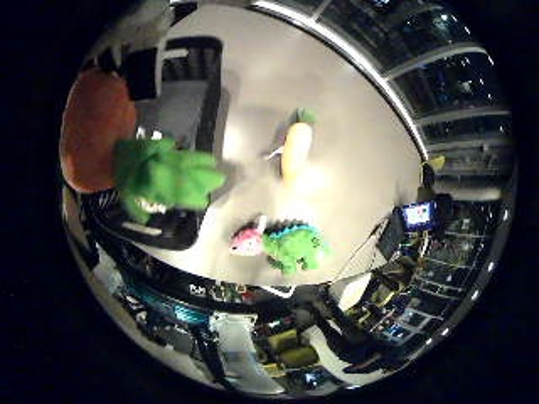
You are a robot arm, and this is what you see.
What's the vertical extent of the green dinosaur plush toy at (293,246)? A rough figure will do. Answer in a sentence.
As it sits, the green dinosaur plush toy at (293,246) is 7 centimeters tall.
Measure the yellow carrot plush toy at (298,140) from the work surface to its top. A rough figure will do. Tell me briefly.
The yellow carrot plush toy at (298,140) stands 6 centimeters high.
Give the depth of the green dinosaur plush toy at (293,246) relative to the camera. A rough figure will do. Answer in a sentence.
Looking through the camera, the green dinosaur plush toy at (293,246) is about 27 centimeters away.
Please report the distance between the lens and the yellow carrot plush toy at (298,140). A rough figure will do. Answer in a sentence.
From where the picture was taken, the yellow carrot plush toy at (298,140) is about 28 centimeters away.
